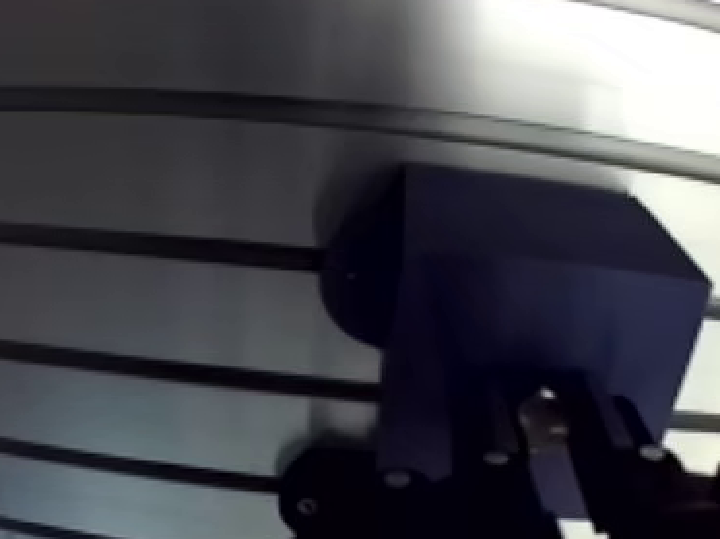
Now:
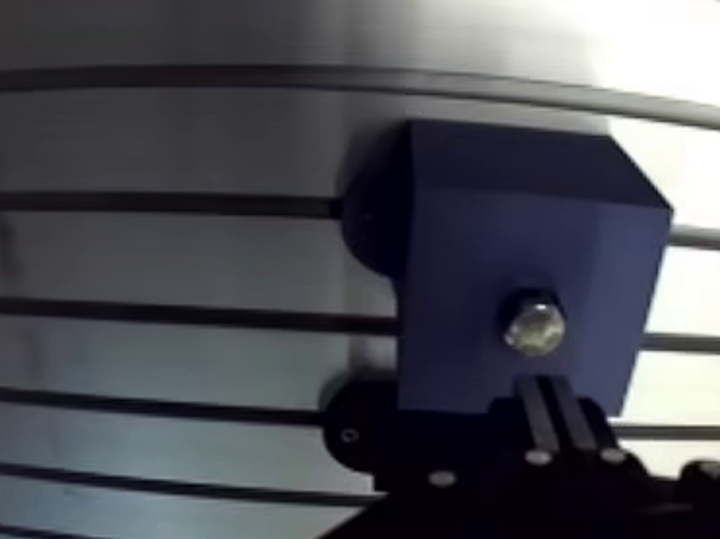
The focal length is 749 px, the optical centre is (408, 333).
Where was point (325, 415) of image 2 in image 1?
[281, 482]
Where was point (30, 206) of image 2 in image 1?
out of view
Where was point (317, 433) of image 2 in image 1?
[272, 500]
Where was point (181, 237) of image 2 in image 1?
[128, 280]
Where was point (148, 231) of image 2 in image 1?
[93, 272]
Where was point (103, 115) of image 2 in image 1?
[48, 141]
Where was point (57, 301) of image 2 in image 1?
out of view
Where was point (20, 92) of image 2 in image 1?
out of view
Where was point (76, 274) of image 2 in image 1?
[17, 313]
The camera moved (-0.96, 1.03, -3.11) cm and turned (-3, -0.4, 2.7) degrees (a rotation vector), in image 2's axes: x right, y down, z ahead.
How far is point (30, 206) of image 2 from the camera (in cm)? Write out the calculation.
Same point in image 1: out of view, so can't triangulate
Depth ≈ 27.1 cm
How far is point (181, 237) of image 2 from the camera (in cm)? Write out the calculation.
Same point in image 1: (128, 280)
Lens distortion: too large to triangulate
Depth ≈ 27.9 cm
